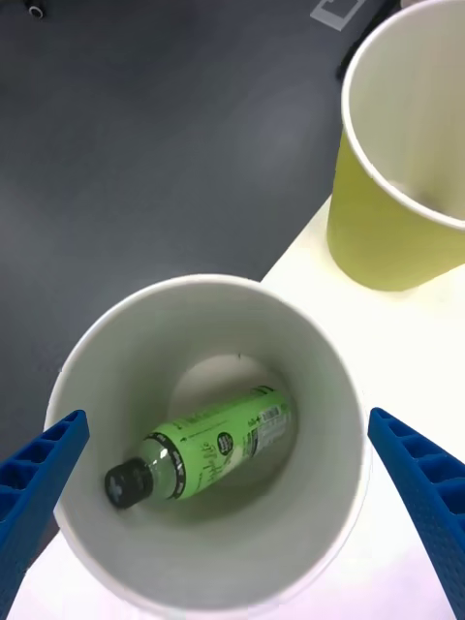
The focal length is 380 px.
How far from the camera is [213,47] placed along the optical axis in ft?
4.976

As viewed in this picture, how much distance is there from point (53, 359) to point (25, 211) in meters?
0.576

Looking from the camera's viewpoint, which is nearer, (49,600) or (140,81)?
(49,600)

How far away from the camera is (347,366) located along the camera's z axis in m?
0.240

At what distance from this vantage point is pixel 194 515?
0.338m

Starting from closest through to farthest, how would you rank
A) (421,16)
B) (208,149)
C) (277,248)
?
(421,16) < (277,248) < (208,149)

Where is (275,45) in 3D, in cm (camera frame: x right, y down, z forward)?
(17.6, -106.2, 149.9)

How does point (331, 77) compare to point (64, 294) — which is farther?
point (331, 77)

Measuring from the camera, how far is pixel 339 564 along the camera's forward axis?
412 mm

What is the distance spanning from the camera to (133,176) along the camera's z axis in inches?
55.42

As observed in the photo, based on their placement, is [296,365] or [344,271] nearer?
[296,365]

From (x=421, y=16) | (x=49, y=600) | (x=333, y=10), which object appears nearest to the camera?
(x=421, y=16)

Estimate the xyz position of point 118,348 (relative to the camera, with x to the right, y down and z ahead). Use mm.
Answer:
(-86, 28, 291)

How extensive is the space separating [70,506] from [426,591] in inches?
15.39

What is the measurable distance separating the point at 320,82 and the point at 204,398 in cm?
143.6

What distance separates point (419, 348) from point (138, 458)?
356 millimetres

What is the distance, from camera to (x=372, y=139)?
0.422m

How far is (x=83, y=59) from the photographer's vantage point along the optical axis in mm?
1545

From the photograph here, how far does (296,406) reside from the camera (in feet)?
1.354

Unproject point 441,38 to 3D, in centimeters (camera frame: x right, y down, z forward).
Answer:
(18.5, -24.2, 33.3)

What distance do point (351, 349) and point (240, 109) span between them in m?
1.273

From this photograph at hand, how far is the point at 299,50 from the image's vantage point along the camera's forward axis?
1.485 metres

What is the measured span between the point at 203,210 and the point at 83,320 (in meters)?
0.566
